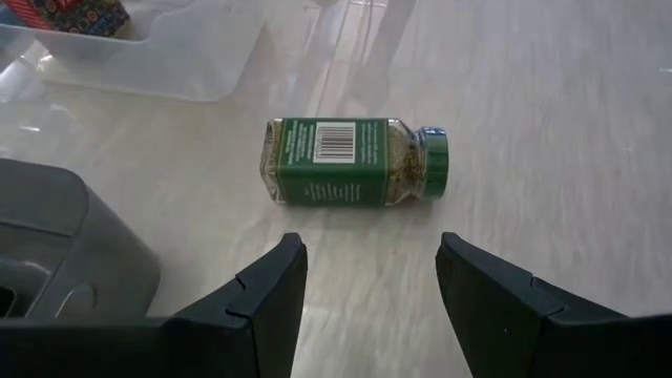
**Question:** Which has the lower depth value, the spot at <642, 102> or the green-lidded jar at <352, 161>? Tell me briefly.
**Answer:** The green-lidded jar at <352, 161>.

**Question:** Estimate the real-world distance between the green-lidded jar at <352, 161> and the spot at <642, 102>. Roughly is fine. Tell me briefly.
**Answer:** Approximately 24 cm.

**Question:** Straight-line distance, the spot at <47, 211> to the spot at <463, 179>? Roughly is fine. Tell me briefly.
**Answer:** Around 22 cm, point to point.

